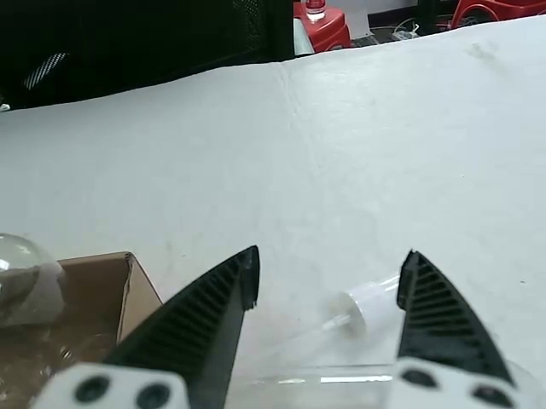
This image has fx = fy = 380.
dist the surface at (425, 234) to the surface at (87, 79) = 476 millimeters.
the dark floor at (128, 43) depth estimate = 486 millimeters.
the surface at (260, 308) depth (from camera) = 225 millimeters.
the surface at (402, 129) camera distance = 336 millimeters.
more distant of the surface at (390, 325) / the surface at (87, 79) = The surface at (87, 79).
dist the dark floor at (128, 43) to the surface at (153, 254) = 346 millimeters.
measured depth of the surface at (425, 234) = 254 millimeters.
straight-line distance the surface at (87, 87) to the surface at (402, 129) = 422 millimeters.
